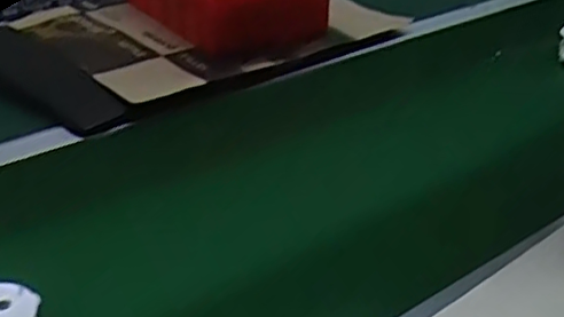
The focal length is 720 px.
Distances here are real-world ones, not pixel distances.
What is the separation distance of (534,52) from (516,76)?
4.6 centimetres

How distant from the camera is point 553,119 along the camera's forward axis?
39.63 inches

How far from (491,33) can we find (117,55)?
523 millimetres

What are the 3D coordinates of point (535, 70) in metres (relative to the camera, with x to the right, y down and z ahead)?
(0.361, -0.125, 1.013)

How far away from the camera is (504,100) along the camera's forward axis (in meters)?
1.049

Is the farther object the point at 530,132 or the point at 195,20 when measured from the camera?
the point at 530,132

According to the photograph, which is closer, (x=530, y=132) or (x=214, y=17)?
(x=214, y=17)

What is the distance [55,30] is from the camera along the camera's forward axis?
97.9 cm

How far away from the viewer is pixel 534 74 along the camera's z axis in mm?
1016

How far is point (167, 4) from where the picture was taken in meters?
0.978

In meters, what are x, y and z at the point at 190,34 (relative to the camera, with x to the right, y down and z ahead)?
(-0.120, -0.163, 0.957)

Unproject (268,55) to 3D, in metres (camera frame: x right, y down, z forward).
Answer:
(-0.017, -0.136, 0.950)

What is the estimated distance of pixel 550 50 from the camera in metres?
1.007

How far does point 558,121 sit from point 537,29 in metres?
0.135

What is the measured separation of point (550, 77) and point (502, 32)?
93mm

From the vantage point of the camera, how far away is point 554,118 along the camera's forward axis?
1.005m

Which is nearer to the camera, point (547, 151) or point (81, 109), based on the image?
point (81, 109)

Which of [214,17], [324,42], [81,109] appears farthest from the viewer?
[324,42]

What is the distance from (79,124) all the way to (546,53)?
0.640m

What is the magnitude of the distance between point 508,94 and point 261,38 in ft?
1.240

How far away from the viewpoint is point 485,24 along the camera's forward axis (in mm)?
1030

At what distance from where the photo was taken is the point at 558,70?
1.002 metres

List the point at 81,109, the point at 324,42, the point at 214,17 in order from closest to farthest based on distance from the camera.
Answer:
the point at 81,109 → the point at 214,17 → the point at 324,42
